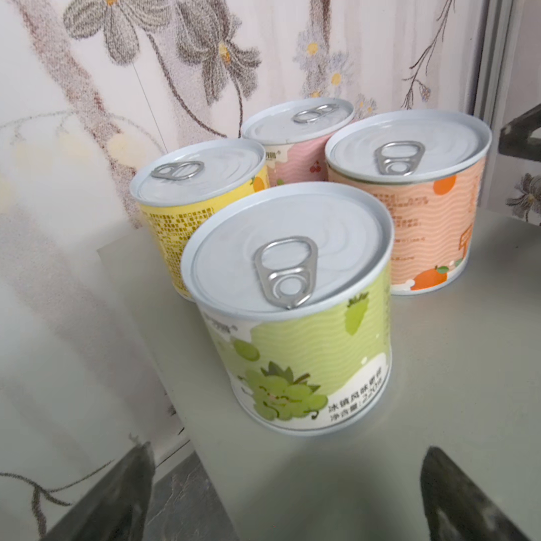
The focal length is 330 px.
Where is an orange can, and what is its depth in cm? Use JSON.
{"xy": [411, 157], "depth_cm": 15.0}
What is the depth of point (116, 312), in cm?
39.6
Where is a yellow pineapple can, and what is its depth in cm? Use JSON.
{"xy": [210, 173], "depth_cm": 18.0}
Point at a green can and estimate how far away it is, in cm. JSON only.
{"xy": [286, 262], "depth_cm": 10.9}
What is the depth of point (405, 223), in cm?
14.8
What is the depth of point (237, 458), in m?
0.13
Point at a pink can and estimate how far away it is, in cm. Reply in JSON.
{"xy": [292, 159], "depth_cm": 19.6}
